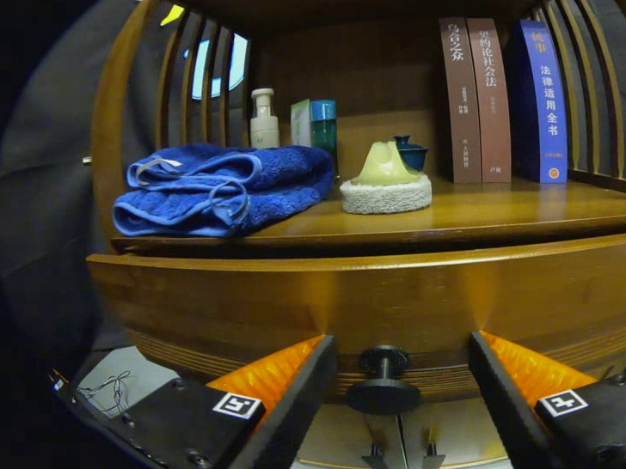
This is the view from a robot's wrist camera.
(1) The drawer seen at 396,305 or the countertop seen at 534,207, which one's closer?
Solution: That would be the drawer.
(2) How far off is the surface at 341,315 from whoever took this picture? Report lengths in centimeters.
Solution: Its depth is about 13.3 centimeters.
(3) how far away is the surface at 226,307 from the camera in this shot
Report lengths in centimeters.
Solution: 15.3 centimeters from the camera.
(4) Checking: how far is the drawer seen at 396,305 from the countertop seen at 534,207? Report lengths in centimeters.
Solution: I get 13.5 centimeters.
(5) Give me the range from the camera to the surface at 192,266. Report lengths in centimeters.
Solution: That's 15.4 centimeters.
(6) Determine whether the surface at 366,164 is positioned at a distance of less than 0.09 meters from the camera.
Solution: no
